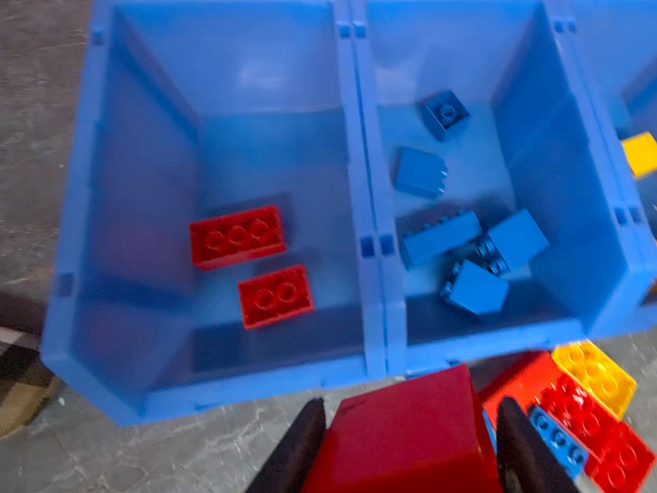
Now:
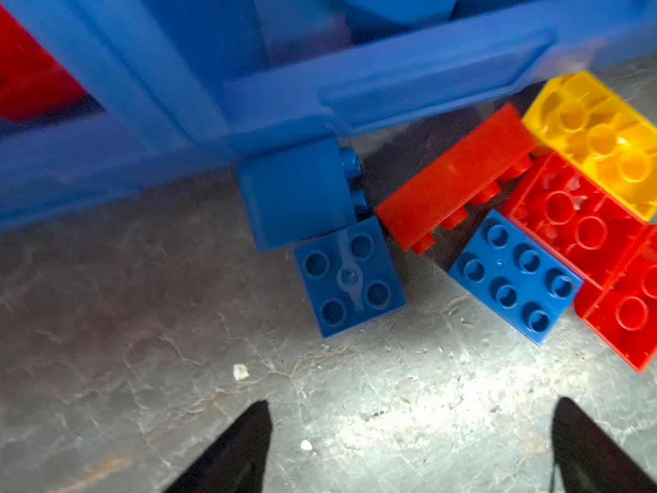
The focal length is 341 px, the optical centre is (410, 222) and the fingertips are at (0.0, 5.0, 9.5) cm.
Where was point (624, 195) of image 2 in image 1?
[605, 401]
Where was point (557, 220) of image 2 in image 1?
[572, 414]
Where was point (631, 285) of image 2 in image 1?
[614, 458]
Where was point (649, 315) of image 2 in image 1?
[626, 478]
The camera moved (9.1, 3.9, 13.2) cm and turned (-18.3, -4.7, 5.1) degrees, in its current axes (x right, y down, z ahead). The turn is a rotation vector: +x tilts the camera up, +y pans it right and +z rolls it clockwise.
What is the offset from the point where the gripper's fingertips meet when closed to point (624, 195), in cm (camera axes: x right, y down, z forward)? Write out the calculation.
Same point in image 1: (605, 401)
Lens distortion: small, but non-square pixels can throw off triangulation
Depth by eye ~ 14.0 cm
Right of the camera = (x - centre x) * depth / focal length = (624 - 410) * 14.0 / 341 = 8.8 cm
Down from the camera = (y - centre y) * depth / focal length = (195 - 222) * 14.0 / 341 = -1.1 cm
From the fingertips = (right, down, depth) - fingertips = (8.8, -1.1, 14.0) - (0.0, 5.0, 9.5) = (8.8, -6.1, 4.5) cm
Between the fingers? no
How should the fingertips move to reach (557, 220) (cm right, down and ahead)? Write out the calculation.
Same point in image 1: (572, 414)
Lens distortion: small, but non-square pixels can throw off triangulation
Depth by eye ~ 14.1 cm
Right of the camera = (x - centre x) * depth / focal length = (557 - 410) * 14.1 / 341 = 6.1 cm
Down from the camera = (y - centre y) * depth / focal length = (220 - 222) * 14.1 / 341 = -0.1 cm
From the fingertips = (right, down, depth) - fingertips = (6.1, -0.1, 14.1) - (0.0, 5.0, 9.5) = (6.1, -5.1, 4.6) cm
Between the fingers? no
